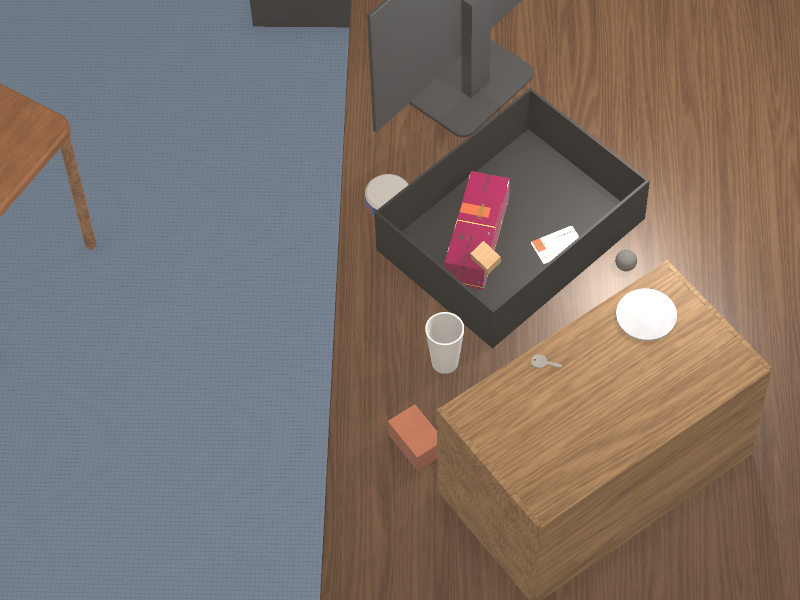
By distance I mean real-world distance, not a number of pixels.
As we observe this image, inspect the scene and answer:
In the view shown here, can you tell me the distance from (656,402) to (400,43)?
32.90 inches

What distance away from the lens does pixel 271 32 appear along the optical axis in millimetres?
5525

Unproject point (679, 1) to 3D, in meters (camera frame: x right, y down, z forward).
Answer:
(0.552, -0.590, 4.328)

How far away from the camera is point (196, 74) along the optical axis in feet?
17.905

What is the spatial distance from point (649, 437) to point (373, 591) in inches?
21.39

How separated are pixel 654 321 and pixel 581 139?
0.558m

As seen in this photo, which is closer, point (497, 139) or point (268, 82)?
point (497, 139)

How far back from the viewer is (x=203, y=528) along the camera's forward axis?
4773mm

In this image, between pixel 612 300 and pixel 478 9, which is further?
pixel 478 9

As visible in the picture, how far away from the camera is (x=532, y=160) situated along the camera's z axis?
4.121 m

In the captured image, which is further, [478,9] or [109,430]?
[109,430]

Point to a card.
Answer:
(554,243)

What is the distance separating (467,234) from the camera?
3.954m

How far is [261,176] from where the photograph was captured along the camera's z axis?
17.333 feet

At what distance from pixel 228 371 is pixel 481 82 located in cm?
112.7

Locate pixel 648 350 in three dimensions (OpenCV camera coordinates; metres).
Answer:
(0.404, 0.082, 3.566)

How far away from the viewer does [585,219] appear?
13.274 feet

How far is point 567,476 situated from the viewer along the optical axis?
344.4 cm
